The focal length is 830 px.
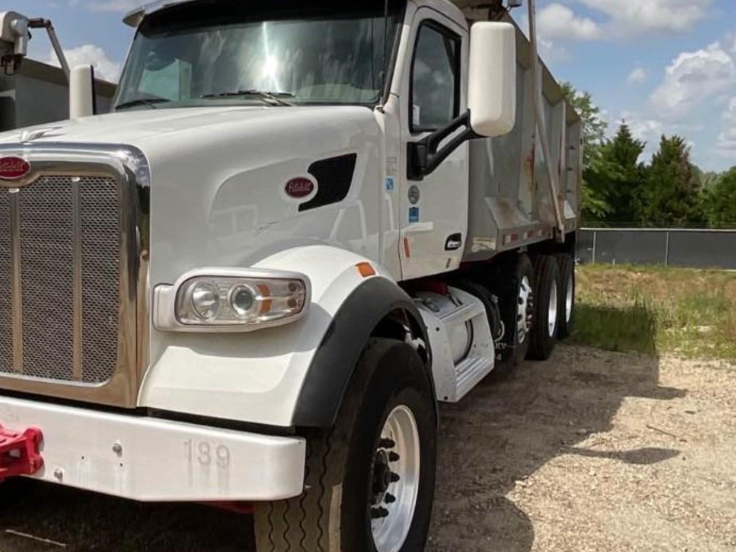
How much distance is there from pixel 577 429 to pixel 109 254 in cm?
416

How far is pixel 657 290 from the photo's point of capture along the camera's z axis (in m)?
21.4

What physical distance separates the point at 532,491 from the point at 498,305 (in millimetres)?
2471

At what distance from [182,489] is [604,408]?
4.69 m

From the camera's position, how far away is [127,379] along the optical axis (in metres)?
2.83

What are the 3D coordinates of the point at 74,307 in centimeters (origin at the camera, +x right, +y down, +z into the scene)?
(-106, 11, 292)

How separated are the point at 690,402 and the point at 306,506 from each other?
4987mm

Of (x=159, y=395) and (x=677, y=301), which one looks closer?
(x=159, y=395)

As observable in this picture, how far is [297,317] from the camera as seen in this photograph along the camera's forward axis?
2.87m

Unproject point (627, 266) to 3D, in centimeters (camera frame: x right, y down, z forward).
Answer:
(826, -31, 2710)

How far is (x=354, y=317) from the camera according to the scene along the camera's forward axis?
3067 millimetres

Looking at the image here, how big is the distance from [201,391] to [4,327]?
894mm

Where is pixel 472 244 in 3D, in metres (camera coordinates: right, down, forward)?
(0.69, -0.21, 5.53)

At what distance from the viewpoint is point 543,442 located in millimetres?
5650

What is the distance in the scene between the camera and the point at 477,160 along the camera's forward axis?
5.57m

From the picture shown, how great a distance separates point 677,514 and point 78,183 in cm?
349

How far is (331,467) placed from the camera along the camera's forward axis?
2902 mm

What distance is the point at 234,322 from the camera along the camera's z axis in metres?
2.79

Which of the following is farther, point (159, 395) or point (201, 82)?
point (201, 82)

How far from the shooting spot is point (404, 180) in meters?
4.40

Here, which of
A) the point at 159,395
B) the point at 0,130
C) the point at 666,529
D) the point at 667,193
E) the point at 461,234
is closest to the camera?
the point at 159,395

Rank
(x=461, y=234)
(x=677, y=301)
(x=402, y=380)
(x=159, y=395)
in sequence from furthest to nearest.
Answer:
(x=677, y=301)
(x=461, y=234)
(x=402, y=380)
(x=159, y=395)
